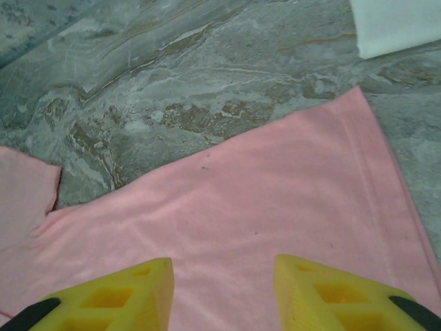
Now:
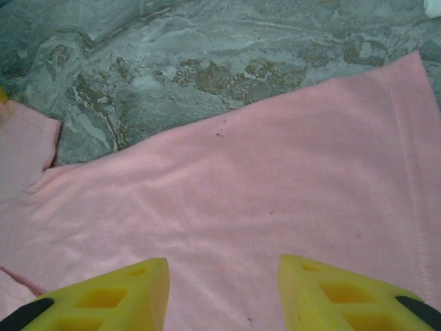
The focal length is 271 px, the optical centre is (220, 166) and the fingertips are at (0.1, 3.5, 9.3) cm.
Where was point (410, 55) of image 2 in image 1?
[354, 88]
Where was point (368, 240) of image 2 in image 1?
[340, 248]
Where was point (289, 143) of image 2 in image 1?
[265, 170]
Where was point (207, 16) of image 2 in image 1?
[186, 66]
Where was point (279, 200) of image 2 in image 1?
[261, 221]
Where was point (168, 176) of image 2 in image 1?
[162, 209]
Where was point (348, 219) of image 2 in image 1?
[322, 232]
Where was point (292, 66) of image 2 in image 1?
[261, 104]
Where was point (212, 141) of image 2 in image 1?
[199, 174]
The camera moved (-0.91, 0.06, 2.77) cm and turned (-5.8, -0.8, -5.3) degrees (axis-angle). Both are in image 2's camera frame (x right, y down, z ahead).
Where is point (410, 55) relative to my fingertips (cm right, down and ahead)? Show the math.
In image 1: (354, 88)
Lens distortion: small
Corrected for the turn = (354, 88) rotated by (5.8, 0.8, 5.3) degrees = (372, 70)
Parallax in x = 372 - 410 = -38 px
Pixels from centre = 372 - 220 = 152 px
Depth = (focal length × move right - pixels from centre × move ahead) / parallax = (271 × (-0.91) - 152 × 2.77) / (-38) = (-246.61 - 421.04) / (-38) = -667.65 / (-38) = 17.6 cm
Right of the camera ≈ 12.5 cm
Down from the camera ≈ -7.3 cm
From the fingertips = (right, down, depth) - fingertips = (12.5, -7.3, 17.6) - (0.1, 3.5, 9.3) = (12.4, -10.8, 8.3) cm
If I closed now, would that point be between the fingertips? no
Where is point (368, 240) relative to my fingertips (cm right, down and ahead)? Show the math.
In image 1: (340, 248)
Lens distortion: small
Corrected for the turn = (340, 248) rotated by (5.8, 0.8, 5.3) degrees = (335, 230)
Parallax in x = 335 - 368 = -33 px
Pixels from centre = 335 - 220 = 115 px
Depth = (focal length × move right - pixels from centre × move ahead) / parallax = (271 × (-0.91) - 115 × 2.77) / (-33) = (-246.61 - 318.55) / (-33) = -565.16 / (-33) = 17.1 cm
Right of the camera = (x - centre x) × depth / focal length = (368 - 220) × 17.1 / 271 = 9.3 cm
Down from the camera = (y - centre y) × depth / focal length = (240 - 166) × 17.1 / 271 = 4.7 cm
From the fingertips = (right, down, depth) - fingertips = (9.3, 4.7, 17.1) - (0.1, 3.5, 9.3) = (9.2, 1.2, 7.8) cm
If I closed now, would that point be between the fingertips? no
